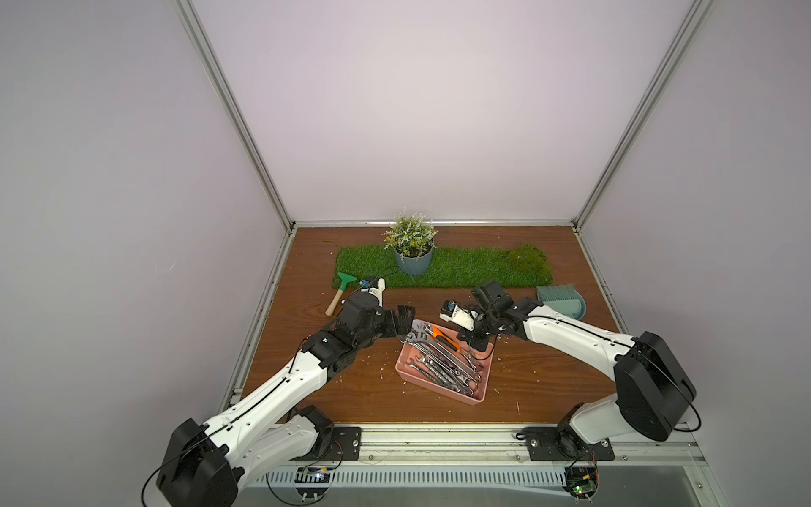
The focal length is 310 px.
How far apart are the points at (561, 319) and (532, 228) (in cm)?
72.7
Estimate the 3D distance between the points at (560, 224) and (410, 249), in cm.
67.0
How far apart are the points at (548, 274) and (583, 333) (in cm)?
54.8
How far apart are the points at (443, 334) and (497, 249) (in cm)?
42.1
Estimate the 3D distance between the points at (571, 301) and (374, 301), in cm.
69.4
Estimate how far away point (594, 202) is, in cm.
114.3
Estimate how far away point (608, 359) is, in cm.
46.4
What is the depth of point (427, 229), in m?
0.970
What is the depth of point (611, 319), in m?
0.965
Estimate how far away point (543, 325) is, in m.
0.570
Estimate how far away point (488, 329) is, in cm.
72.6
